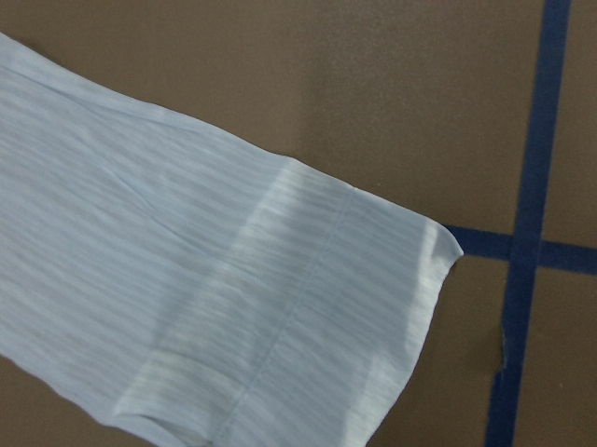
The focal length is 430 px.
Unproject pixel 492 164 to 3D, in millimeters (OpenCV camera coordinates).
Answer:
(76, -23, 169)

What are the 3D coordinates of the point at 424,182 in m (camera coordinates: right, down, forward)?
(0.049, -0.016, 0.170)

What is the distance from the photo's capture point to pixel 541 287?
163 millimetres

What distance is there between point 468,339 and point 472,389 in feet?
0.061

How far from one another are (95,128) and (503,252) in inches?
6.82

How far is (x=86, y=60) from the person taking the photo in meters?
0.186

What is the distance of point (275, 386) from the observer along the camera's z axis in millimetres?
168

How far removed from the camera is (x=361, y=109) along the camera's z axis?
0.175m

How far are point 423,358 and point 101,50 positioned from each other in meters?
0.184

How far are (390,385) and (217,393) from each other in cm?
6.7

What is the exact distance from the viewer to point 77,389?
173 mm

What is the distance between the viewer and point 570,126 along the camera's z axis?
0.549 ft

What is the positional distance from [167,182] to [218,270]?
0.139 ft

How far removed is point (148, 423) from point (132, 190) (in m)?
0.094

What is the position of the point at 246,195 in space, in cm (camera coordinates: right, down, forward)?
(-2.1, -1.1, 17.5)

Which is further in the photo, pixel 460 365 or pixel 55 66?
pixel 55 66

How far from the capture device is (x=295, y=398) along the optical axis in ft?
0.547

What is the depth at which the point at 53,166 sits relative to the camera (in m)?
0.182

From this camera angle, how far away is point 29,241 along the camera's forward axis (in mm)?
180
